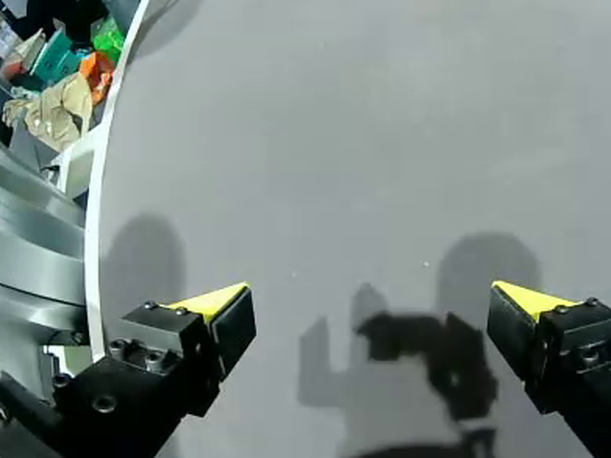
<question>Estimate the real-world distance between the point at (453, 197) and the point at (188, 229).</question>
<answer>Roughly 23.7 centimetres.</answer>
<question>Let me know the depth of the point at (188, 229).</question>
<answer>30.7 centimetres.</answer>
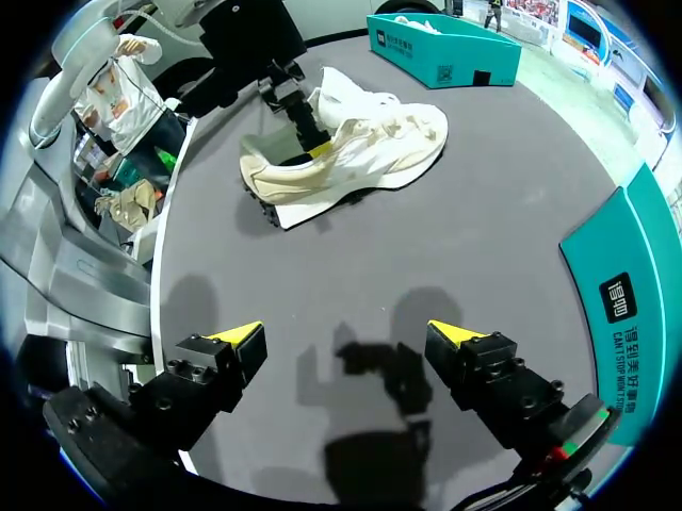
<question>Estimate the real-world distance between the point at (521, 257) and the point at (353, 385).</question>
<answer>Roughly 24.5 centimetres.</answer>
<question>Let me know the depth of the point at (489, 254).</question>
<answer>22.7 centimetres.</answer>
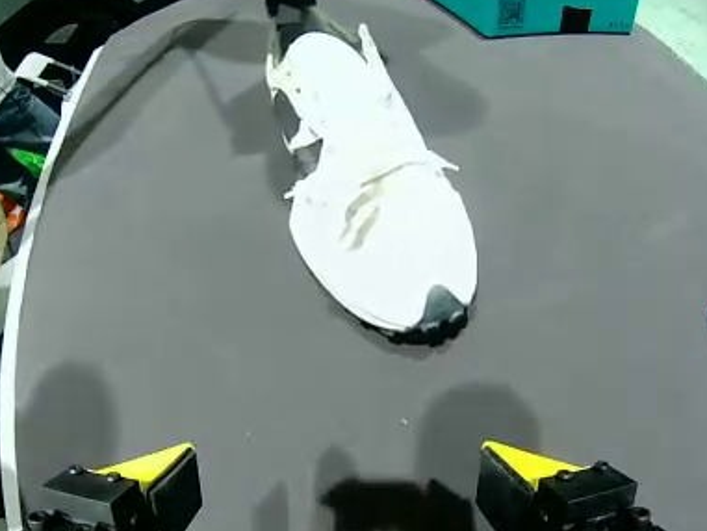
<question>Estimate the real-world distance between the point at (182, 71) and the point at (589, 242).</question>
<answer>Roughly 55.6 centimetres.</answer>
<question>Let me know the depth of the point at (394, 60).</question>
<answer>41.4 centimetres.</answer>
